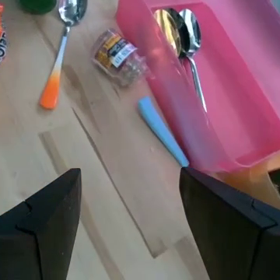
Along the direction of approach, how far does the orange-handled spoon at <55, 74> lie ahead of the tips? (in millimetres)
I'd say 184 mm.
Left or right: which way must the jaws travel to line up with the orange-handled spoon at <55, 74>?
From what I can see, left.
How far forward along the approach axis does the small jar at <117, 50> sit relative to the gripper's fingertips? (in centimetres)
18 cm more.
